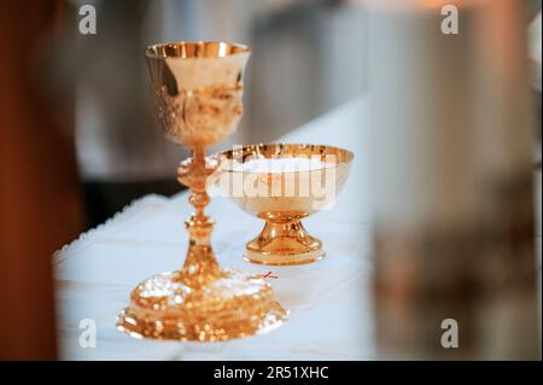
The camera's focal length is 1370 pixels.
Input: Please tell me the depth of the chalice cup at column 202, row 278 as seen from the camera.
Output: 107.9 centimetres
Input: What's the range from the camera to the chalice base at column 202, row 308?
Output: 105.7 centimetres
Input: distance camera the gold ciborium bowl at column 282, row 194
Output: 123.2 centimetres
Input: What is the distance between the camera and the chalice stem at column 199, row 228?
Output: 107.2 centimetres
Input: Figure out whether the point at column 279, row 228 or the point at column 472, row 169 is nearer the camera.
Output: the point at column 472, row 169
Input: If you stretched a string from the chalice stem at column 199, row 228 straight to the gold ciborium bowl at column 282, row 194, how long would it be?
Output: 17.5 centimetres
